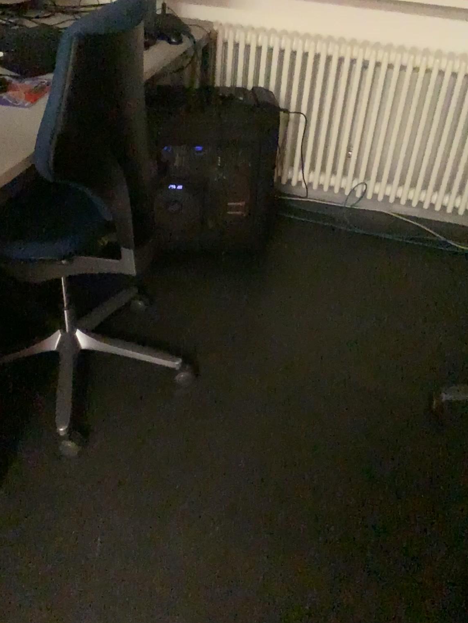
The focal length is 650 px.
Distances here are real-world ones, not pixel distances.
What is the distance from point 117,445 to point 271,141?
47.8 inches

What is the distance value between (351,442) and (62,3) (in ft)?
5.79

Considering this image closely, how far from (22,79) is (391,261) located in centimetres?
154

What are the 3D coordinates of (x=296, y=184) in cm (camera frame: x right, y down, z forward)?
(27, -56, 283)

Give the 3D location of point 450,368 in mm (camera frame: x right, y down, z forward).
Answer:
(683, 179, 2086)

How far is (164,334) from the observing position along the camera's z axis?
213 cm

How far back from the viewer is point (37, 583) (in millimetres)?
1429

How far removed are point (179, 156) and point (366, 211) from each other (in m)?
0.94

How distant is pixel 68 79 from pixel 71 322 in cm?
89

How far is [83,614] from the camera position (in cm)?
138

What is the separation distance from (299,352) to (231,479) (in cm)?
55

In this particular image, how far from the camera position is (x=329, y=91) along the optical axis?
2548mm

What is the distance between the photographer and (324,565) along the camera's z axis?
1.52 metres

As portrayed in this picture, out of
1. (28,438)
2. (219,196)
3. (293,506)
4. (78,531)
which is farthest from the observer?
(219,196)

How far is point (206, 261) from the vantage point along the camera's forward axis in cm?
252

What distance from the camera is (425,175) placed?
105 inches

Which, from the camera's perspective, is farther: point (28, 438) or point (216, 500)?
point (28, 438)

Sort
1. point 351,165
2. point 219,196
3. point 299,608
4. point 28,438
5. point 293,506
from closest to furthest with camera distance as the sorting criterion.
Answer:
1. point 299,608
2. point 293,506
3. point 28,438
4. point 219,196
5. point 351,165

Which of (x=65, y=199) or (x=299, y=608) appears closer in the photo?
(x=299, y=608)

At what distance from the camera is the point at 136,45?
1391mm

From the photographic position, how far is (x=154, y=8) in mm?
2331

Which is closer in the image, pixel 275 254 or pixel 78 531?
pixel 78 531

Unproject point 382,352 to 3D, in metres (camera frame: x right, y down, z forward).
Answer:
(0.48, 0.13, 2.14)
